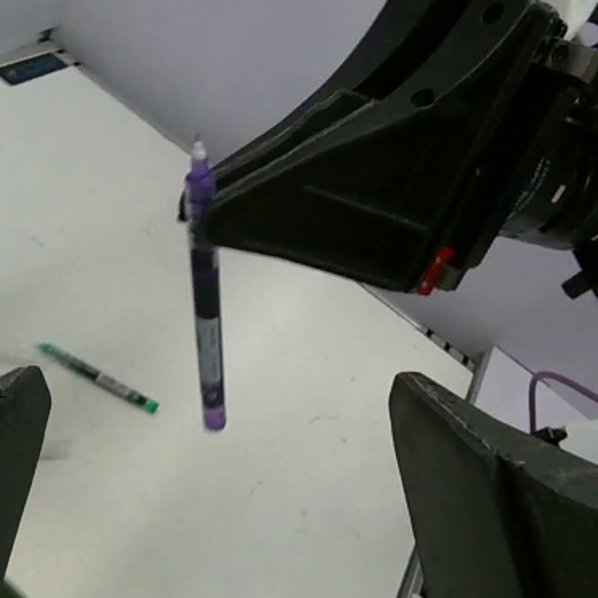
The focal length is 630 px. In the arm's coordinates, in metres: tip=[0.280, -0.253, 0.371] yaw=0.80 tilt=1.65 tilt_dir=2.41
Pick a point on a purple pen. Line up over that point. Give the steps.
Purple pen: pixel (202, 183)
Going straight down, the gripper lands: below the picture
Offset right in the picture: about -0.010 m
Offset up in the picture: about 0.064 m
Picture right, in the arm's axes = (cos(yaw), sin(yaw)) = (cos(0.80), sin(0.80)) = (0.697, 0.717)
Picture up, in the arm's axes = (-sin(yaw), cos(yaw)) = (-0.717, 0.697)
Move = offset right * picture right + offset up * picture up = -0.010 * (0.697, 0.717) + 0.064 * (-0.717, 0.697) = (-0.053, 0.037) m
New position = tip + move = (0.280, -0.253) + (-0.053, 0.037) = (0.227, -0.216) m
Distance to move = sqrt((-0.053)^2 + 0.037^2) = 0.065 m
Lined up before moving (within 0.02 m)? 0.065 >= 0.02, so no
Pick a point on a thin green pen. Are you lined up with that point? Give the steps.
Thin green pen: pixel (52, 351)
Going straight down, the gripper lands: below the picture
Offset right in the picture: about -0.026 m
Offset up in the picture: about 0.268 m
Picture right, in the arm's axes = (cos(yaw), sin(yaw)) = (cos(0.80), sin(0.80)) = (0.697, 0.717)
Picture up, in the arm's axes = (-sin(yaw), cos(yaw)) = (-0.717, 0.697)
Move = offset right * picture right + offset up * picture up = -0.026 * (0.697, 0.717) + 0.268 * (-0.717, 0.697) = (-0.210, 0.168) m
New position = tip + move = (0.280, -0.253) + (-0.210, 0.168) = (0.070, -0.085) m
Distance to move = sqrt((-0.210)^2 + 0.168^2) = 0.269 m
Lined up (within 0.02 m)? 0.269 >= 0.02, so no
